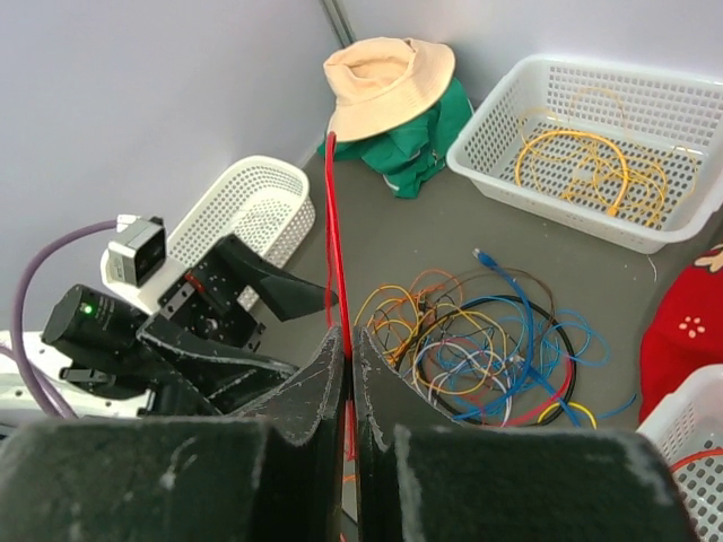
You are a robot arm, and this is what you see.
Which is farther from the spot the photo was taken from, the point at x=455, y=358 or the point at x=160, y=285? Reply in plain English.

The point at x=455, y=358, by depth.

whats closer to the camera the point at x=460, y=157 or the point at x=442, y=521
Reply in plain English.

It's the point at x=442, y=521.

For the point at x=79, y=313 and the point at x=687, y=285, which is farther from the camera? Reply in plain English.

The point at x=687, y=285 is deeper.

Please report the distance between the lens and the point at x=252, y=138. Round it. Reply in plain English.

Somewhere near 36 inches.

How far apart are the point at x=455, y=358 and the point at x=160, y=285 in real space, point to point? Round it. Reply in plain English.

I get 16 inches.

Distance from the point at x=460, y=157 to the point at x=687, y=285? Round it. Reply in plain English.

Somewhere around 14 inches.

